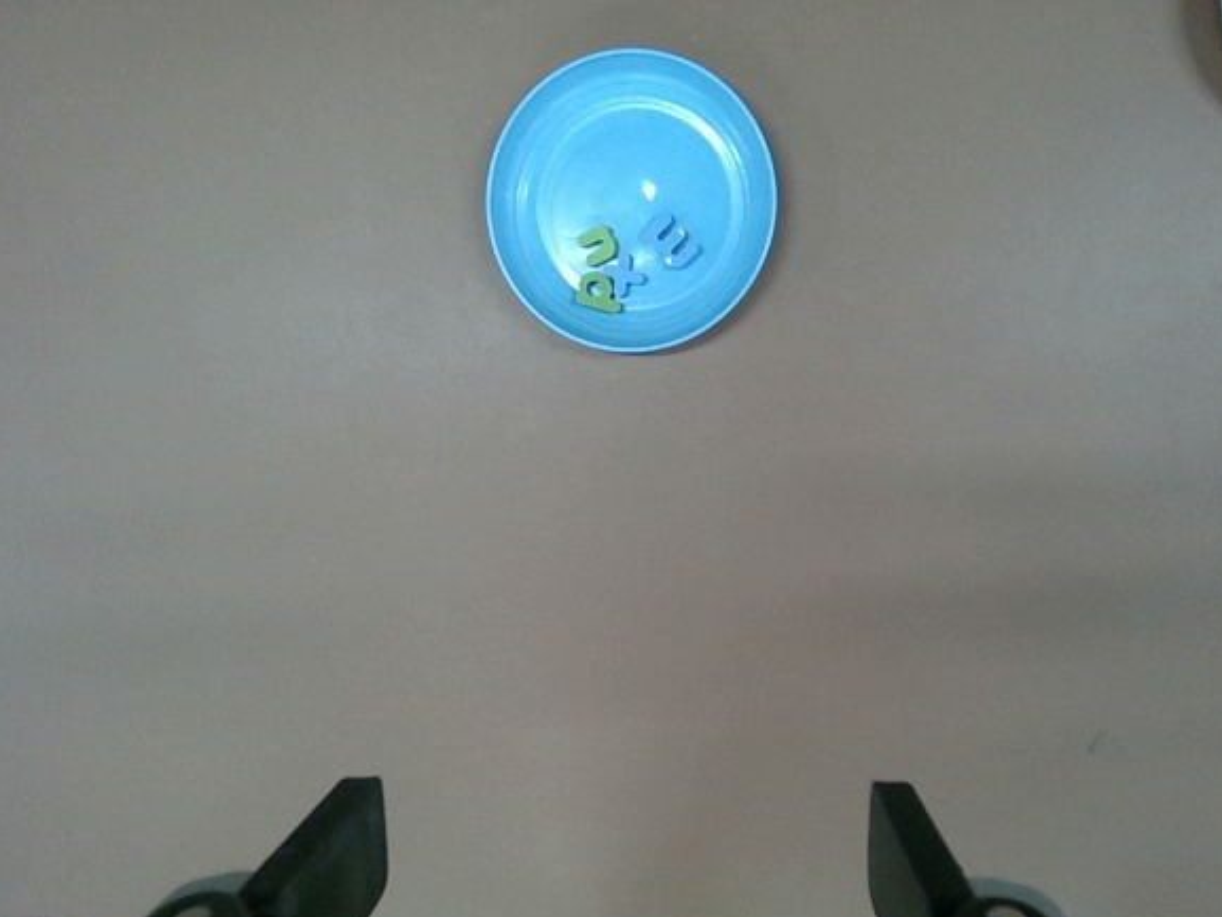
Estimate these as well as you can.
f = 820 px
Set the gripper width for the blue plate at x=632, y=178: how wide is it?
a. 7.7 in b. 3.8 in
a
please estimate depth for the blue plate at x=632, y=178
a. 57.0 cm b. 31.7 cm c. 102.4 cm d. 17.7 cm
a
